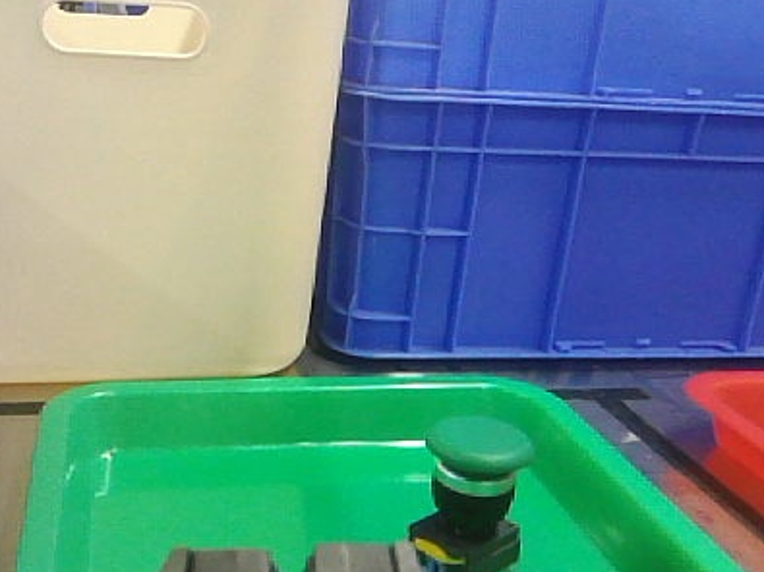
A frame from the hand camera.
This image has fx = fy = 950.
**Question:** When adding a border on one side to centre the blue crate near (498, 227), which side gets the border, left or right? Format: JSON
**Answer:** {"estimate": "right"}

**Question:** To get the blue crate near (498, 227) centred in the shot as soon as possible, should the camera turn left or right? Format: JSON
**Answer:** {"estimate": "right"}

